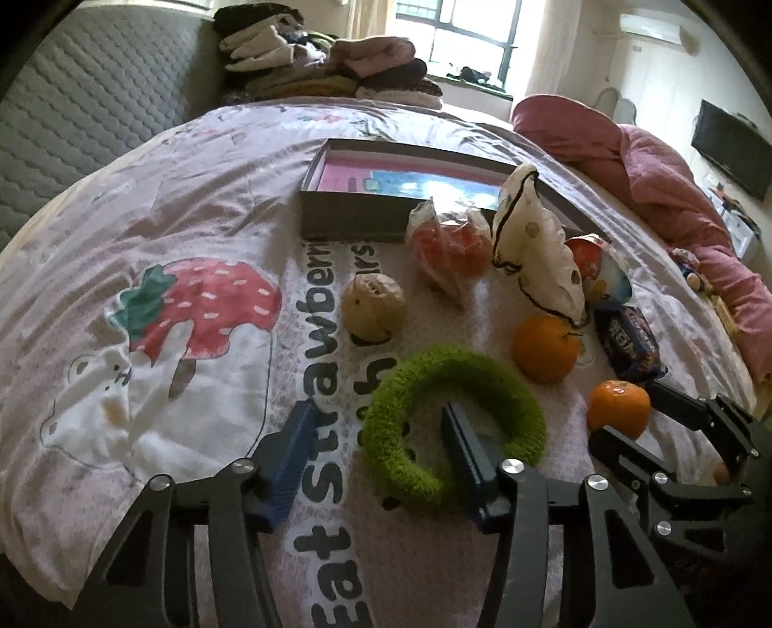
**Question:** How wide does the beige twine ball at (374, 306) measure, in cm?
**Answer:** Around 3.2 centimeters

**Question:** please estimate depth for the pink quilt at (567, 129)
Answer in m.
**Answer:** Around 0.639 meters

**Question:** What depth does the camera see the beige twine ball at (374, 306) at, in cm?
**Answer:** Around 13.9 centimeters

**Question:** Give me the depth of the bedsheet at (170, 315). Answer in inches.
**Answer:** Around 5.4 inches

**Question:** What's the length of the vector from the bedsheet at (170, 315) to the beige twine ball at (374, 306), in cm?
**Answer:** Around 11.6 centimeters

